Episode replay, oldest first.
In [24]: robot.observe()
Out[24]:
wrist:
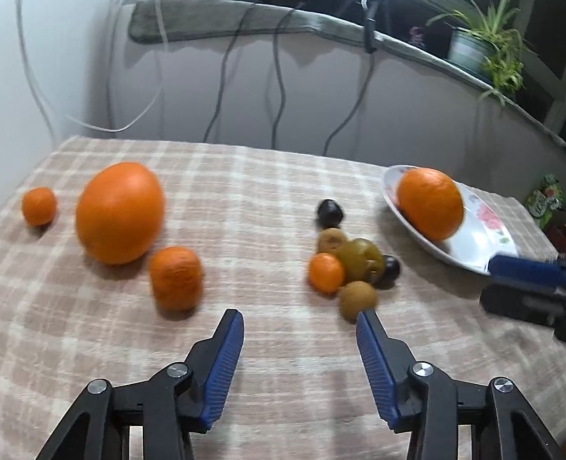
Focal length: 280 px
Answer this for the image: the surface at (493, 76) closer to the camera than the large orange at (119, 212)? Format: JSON {"answer": false}
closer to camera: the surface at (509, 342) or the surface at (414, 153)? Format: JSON {"answer": "surface at (509, 342)"}
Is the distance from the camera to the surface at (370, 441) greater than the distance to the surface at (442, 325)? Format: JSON {"answer": false}
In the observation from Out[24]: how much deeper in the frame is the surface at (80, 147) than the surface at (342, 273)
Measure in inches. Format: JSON {"answer_in": 3.7}
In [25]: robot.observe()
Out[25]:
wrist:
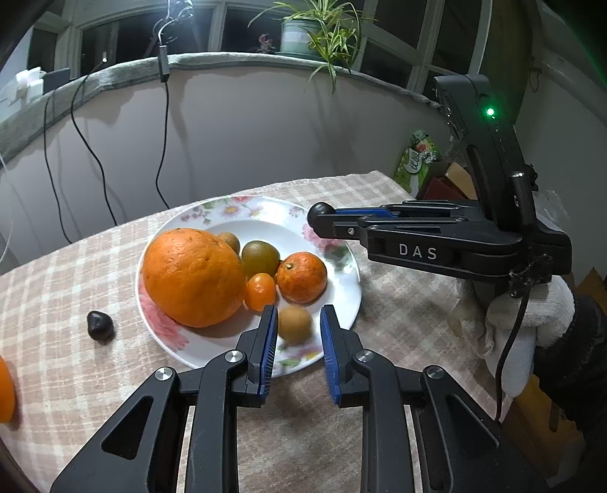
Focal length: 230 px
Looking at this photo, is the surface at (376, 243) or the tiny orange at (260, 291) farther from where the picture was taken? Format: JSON {"answer": "tiny orange at (260, 291)"}
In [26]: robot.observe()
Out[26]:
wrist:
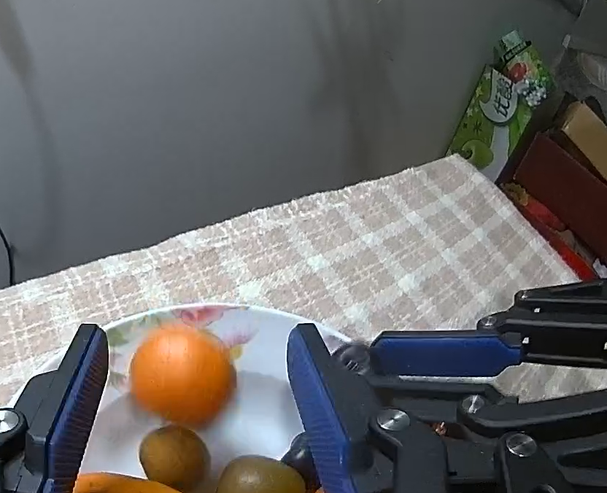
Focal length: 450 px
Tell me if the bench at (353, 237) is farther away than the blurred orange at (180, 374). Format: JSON {"answer": true}
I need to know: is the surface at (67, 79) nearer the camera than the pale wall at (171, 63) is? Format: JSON {"answer": true}
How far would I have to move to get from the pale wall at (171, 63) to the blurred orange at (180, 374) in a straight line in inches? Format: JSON {"answer_in": 11.7}
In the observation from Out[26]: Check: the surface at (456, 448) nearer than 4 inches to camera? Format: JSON {"answer": true}
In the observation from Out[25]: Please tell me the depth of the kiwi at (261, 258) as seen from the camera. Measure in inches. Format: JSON {"answer_in": 7.1}
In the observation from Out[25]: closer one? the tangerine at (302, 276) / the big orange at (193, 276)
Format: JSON {"answer": "big orange"}
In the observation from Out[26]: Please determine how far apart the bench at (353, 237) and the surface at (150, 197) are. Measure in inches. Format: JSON {"answer_in": 10.0}
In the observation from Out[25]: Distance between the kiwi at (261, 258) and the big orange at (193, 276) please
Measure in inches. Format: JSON {"answer_in": 2.7}
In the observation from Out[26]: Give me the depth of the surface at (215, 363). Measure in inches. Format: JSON {"answer_in": 6.2}
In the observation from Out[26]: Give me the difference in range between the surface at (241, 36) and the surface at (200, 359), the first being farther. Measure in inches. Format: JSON {"answer_in": 8.8}
